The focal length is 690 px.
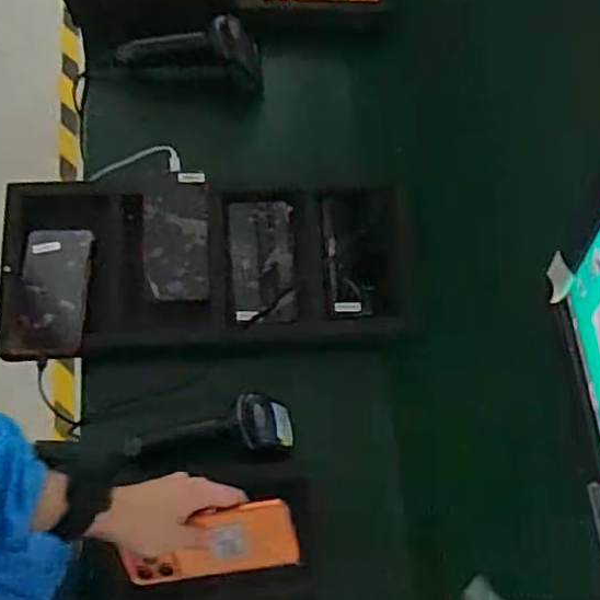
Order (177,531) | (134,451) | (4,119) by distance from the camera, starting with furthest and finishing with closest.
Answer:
(4,119)
(134,451)
(177,531)

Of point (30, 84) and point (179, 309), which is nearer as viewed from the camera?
point (179, 309)

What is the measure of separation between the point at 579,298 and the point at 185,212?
24.66 inches

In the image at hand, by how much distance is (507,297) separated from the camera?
2.725ft

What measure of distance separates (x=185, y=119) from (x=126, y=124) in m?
0.091

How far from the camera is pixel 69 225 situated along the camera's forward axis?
882 millimetres

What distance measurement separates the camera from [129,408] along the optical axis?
2.544ft

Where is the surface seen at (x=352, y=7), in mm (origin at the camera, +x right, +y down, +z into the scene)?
(82, -434, 1103)

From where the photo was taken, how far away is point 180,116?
1.091 metres

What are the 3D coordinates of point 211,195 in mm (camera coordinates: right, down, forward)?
(-108, -127, 902)

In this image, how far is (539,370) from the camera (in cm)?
76.7

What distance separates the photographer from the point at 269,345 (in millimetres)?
832

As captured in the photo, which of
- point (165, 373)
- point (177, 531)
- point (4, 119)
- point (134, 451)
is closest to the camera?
point (177, 531)

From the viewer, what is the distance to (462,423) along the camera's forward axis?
757mm

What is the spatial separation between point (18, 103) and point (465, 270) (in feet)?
4.962

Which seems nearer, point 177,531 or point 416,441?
point 177,531

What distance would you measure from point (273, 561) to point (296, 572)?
0.049 metres

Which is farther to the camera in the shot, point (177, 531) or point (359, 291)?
point (359, 291)

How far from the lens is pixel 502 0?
1.104m

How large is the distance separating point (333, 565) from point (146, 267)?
1.377 feet

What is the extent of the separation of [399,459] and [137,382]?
12.23 inches

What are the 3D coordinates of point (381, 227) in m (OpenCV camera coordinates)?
(0.108, -0.092, 0.909)

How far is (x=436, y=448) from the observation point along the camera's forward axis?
2.414 feet
